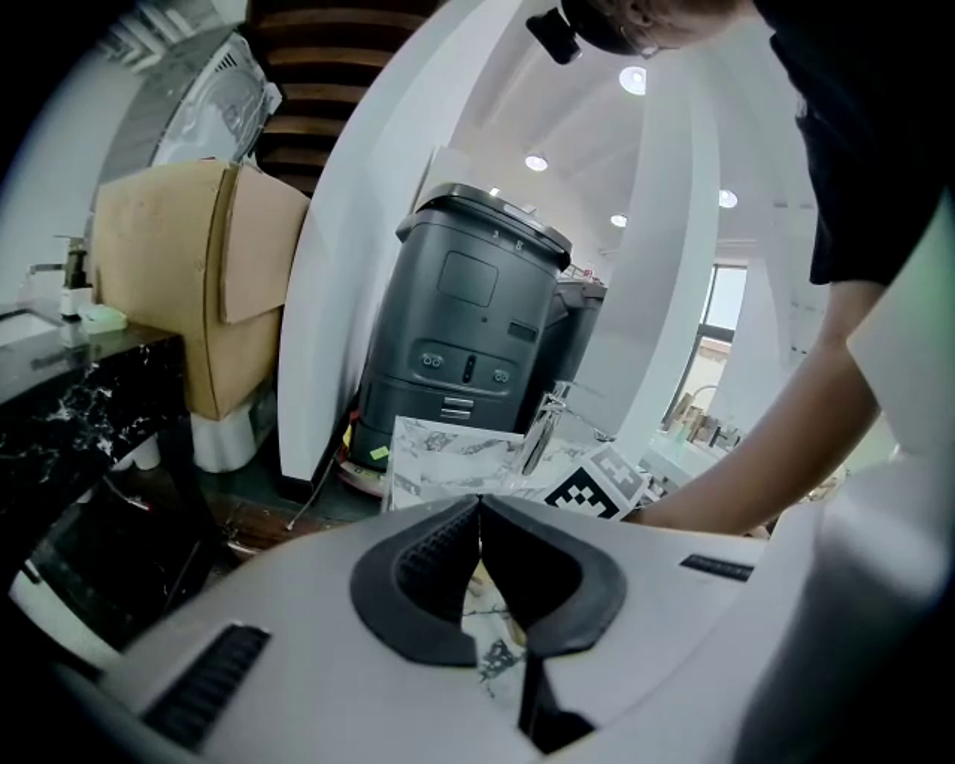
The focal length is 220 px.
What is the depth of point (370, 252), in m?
0.731
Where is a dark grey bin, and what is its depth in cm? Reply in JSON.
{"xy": [469, 330], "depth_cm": 64.1}
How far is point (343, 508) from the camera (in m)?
0.616
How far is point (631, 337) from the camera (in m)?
0.542
